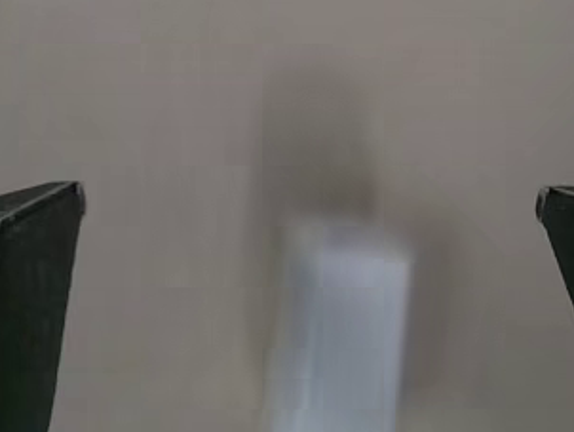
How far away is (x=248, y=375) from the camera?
0.17 meters

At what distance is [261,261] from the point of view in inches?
6.75

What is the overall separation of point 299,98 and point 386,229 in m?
0.04

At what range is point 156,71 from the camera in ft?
0.54

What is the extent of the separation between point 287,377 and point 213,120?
0.195 feet

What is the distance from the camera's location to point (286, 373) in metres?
0.17

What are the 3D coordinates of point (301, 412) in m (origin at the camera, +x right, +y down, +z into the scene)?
(0.003, 0.043, 0.172)

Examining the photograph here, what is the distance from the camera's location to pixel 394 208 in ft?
0.57

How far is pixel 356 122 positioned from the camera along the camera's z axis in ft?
0.56

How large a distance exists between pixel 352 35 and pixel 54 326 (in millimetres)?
104

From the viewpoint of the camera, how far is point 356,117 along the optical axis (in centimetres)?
17.2

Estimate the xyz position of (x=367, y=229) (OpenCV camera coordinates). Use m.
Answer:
(0.018, 0.003, 0.173)

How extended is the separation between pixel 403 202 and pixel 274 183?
30 millimetres

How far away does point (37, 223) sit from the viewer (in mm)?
86

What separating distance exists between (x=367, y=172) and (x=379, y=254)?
0.061 ft

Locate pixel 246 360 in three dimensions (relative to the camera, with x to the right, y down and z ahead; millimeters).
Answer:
(-9, 32, 171)

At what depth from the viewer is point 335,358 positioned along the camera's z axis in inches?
6.66
